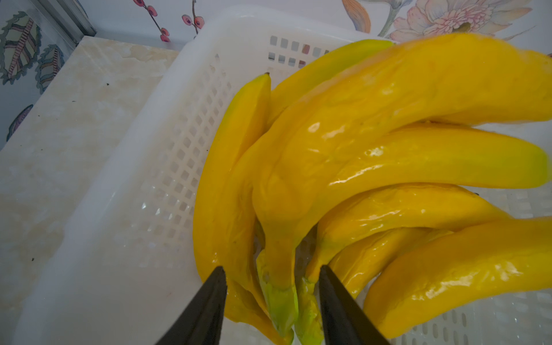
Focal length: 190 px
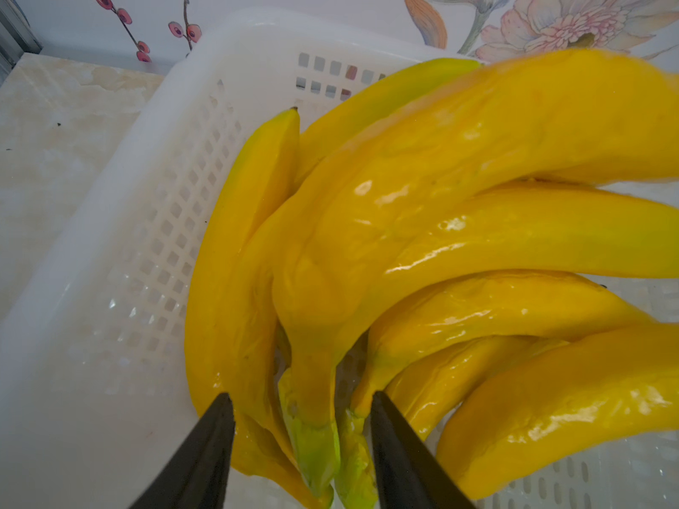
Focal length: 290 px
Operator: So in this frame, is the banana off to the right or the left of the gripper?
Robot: right
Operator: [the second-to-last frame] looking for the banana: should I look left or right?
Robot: right
